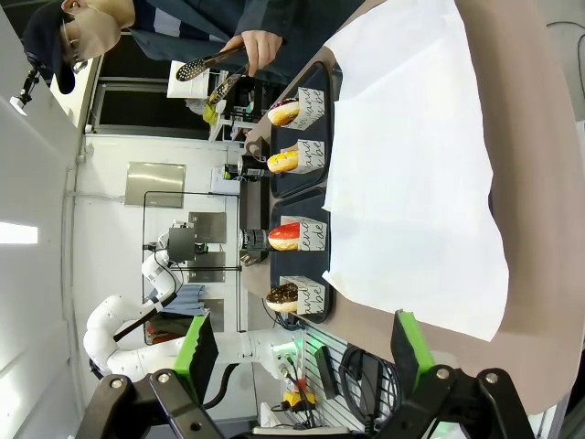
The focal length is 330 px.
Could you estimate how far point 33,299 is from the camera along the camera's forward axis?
6.809 ft

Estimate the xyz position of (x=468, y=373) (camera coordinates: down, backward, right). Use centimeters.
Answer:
(16.1, -30.2, 19.2)

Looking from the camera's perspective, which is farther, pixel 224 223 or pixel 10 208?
pixel 224 223

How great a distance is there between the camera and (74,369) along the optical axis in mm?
2675

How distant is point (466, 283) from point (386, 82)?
302 millimetres

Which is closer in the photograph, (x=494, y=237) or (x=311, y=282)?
(x=494, y=237)

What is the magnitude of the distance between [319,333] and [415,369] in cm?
91.3

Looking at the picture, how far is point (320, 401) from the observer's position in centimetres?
93.3

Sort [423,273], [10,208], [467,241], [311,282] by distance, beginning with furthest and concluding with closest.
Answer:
[10,208] → [311,282] → [423,273] → [467,241]

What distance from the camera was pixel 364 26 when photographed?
0.442 meters

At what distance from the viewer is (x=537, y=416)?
0.230m

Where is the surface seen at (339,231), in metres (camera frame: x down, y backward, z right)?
(0.009, -0.506, 0.071)

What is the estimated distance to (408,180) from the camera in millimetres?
397

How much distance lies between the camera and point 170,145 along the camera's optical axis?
10.644 feet

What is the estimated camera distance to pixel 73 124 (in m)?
2.659

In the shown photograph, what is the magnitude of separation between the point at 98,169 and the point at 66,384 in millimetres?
2234

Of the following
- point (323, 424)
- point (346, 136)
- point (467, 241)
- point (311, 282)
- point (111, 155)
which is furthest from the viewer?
point (111, 155)

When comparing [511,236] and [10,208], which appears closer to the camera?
[511,236]

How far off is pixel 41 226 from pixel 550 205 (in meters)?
3.091

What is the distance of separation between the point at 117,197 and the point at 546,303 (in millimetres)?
3491

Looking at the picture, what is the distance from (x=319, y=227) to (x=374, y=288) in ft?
0.690

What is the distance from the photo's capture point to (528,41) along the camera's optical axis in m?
0.228

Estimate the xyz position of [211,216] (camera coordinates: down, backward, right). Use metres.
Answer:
(-0.101, -3.364, -0.846)
